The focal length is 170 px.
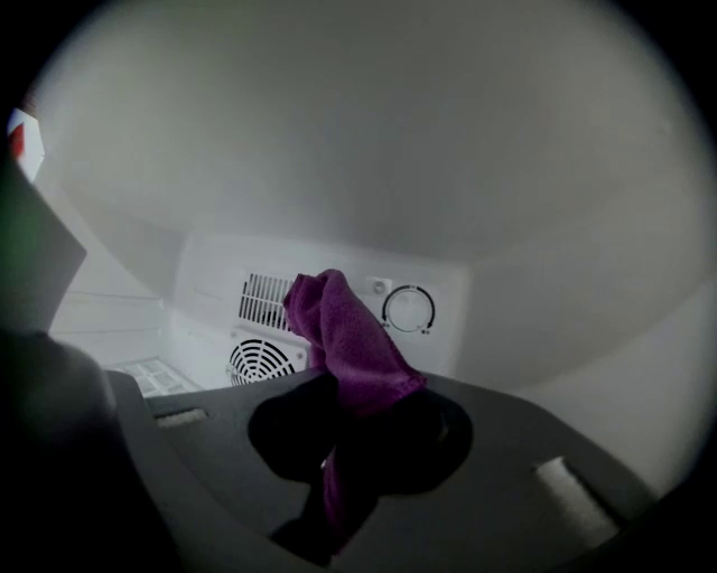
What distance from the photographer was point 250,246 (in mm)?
138

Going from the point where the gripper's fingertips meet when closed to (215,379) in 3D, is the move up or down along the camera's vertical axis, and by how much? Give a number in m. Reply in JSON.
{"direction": "down", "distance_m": 0.045}

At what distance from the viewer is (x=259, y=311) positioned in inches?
5.28

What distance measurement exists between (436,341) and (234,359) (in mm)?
177

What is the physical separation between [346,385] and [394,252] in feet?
0.313

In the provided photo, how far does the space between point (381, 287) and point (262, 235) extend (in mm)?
112

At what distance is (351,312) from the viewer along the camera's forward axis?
96 mm

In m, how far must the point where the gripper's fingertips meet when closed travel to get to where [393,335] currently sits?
0.038

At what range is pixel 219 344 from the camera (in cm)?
13.2

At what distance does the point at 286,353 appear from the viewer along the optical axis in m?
0.129

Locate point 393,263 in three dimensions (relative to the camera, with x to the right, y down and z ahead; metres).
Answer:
(0.023, -0.015, 0.129)

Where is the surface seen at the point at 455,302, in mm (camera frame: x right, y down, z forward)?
(69, 15, 120)

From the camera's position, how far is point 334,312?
0.096 meters

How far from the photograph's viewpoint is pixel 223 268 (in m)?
0.140

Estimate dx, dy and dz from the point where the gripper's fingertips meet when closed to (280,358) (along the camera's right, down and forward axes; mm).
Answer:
(-63, 10, 21)

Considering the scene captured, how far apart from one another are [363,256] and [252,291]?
103 mm

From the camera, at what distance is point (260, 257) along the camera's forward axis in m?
0.138

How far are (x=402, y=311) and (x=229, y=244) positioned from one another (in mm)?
173

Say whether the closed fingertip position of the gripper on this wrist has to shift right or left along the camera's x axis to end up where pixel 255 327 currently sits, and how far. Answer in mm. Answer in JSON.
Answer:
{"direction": "left", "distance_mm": 87}

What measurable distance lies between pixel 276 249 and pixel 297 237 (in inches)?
0.93

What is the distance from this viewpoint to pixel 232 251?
0.140 metres

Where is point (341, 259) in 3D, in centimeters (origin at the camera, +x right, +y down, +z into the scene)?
(-1.8, -1.9, 13.2)
